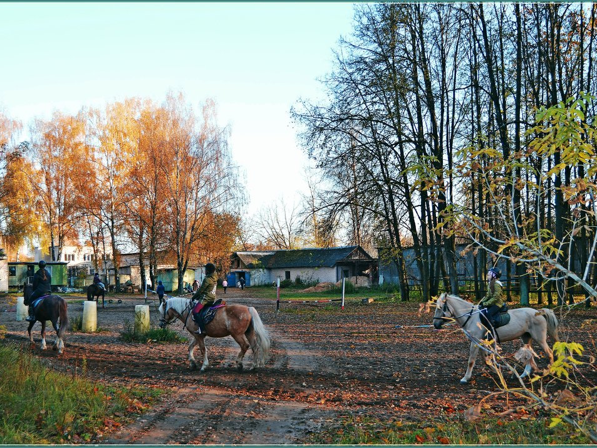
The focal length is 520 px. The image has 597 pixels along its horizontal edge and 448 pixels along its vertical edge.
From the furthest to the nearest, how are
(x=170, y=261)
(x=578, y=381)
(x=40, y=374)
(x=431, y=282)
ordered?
1. (x=170, y=261)
2. (x=431, y=282)
3. (x=578, y=381)
4. (x=40, y=374)

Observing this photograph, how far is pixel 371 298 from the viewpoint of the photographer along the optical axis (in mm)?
30149

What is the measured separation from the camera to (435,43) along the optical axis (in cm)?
2562

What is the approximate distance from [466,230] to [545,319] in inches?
228

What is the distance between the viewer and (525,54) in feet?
73.1

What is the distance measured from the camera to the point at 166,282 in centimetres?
5024

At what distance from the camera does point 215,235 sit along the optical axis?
37.2 m

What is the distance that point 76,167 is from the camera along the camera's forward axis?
38.8m

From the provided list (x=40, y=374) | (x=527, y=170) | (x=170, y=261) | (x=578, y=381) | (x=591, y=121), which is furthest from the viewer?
(x=170, y=261)

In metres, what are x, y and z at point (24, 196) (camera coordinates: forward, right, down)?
(34.43, -18.63, -1.87)

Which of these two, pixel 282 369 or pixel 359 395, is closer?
pixel 359 395

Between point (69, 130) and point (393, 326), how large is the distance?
33.1 metres

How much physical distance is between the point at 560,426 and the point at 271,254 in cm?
5782

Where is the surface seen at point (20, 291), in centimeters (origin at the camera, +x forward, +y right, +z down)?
(4028, -2210, 538)

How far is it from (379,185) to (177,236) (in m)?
17.8

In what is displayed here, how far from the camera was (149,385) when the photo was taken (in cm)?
877

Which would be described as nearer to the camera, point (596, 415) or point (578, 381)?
point (596, 415)

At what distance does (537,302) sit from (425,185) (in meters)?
22.3

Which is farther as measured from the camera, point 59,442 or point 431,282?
point 431,282

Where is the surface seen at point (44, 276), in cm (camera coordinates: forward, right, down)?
(1317, -657, 135)

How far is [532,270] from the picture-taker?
548 cm

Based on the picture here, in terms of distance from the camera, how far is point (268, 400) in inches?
310

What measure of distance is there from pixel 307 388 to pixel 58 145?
38.3 m
